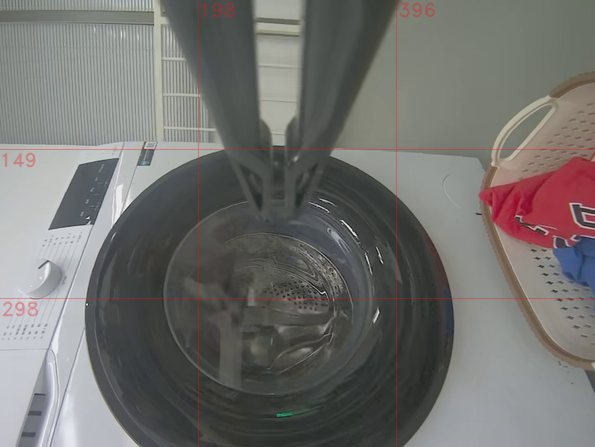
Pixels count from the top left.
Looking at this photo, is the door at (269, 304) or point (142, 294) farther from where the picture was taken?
the door at (269, 304)
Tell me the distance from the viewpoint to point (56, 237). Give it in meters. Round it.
about 0.46 meters
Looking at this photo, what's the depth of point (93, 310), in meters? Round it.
about 0.36 meters
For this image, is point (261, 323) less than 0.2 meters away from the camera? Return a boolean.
false
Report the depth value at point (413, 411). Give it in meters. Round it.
about 0.35 meters
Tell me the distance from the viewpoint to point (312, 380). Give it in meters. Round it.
about 0.40 meters
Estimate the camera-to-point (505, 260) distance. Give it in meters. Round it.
about 0.46 meters
